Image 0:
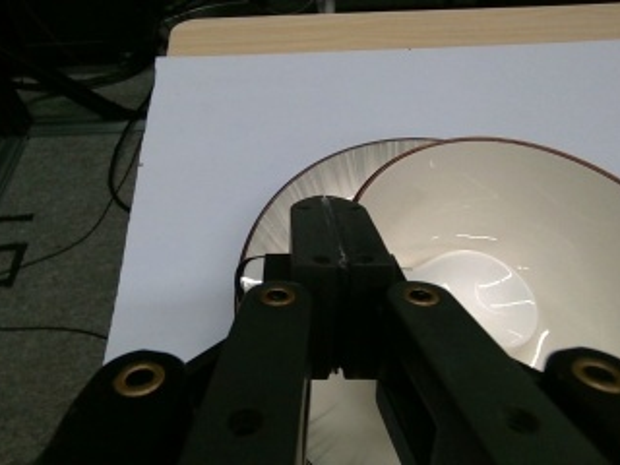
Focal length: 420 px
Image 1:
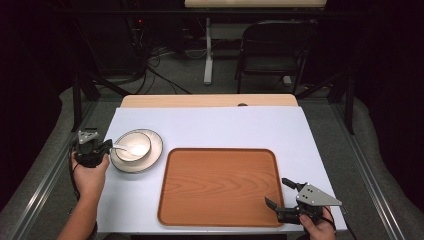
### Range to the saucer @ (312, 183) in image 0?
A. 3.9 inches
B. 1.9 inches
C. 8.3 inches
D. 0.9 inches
C.

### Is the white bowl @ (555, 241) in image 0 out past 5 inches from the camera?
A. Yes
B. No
A.

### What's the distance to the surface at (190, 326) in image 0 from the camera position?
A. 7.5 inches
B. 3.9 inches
A.

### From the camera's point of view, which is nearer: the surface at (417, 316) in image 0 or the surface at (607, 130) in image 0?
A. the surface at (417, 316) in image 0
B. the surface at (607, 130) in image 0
A.

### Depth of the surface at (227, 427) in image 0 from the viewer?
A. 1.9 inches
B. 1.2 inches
A.

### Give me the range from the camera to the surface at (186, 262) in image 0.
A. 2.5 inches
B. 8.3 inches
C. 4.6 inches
B.

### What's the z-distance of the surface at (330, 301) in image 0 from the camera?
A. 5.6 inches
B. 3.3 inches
B.

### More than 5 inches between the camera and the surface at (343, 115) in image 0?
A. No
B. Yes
B.

